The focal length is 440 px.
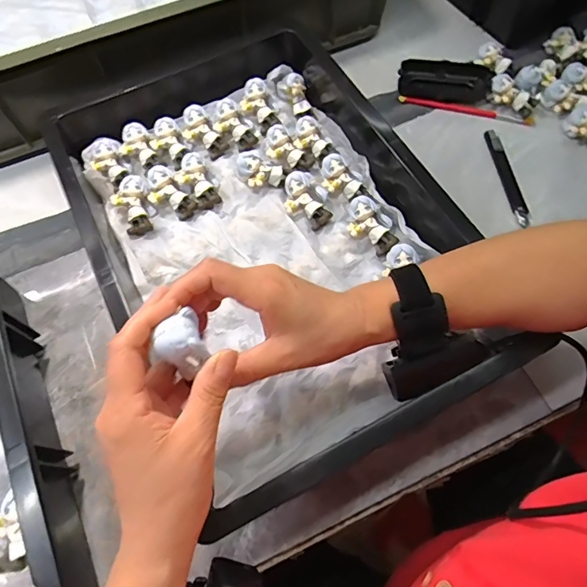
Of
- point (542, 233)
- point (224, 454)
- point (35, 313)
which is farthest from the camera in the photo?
point (35, 313)

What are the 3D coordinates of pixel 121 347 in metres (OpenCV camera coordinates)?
(-0.091, 0.029, 0.230)

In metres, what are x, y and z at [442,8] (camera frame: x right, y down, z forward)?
(0.184, -0.351, 0.537)

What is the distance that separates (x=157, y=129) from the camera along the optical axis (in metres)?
0.47

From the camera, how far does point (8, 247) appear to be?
46.4 cm

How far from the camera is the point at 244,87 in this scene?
0.49m

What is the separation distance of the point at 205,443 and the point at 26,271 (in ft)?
1.14

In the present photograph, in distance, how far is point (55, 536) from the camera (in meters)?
0.28

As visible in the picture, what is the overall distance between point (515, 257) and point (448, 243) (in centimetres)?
10.4

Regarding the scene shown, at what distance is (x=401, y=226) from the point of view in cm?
41.3

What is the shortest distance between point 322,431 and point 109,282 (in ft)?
0.70

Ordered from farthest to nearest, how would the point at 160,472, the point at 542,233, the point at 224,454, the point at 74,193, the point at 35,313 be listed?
the point at 35,313, the point at 74,193, the point at 224,454, the point at 542,233, the point at 160,472

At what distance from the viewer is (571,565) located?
21.3 cm

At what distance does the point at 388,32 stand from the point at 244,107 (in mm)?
226

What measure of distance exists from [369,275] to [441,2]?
380mm

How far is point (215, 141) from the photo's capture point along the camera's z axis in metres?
0.48

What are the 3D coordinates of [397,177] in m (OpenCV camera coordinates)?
(0.106, -0.118, 0.444)

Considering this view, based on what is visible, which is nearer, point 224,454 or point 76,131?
point 224,454

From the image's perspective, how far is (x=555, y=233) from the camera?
0.30m

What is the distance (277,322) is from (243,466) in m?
0.13

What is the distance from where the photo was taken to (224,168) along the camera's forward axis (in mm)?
475

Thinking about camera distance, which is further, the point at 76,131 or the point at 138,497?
the point at 76,131
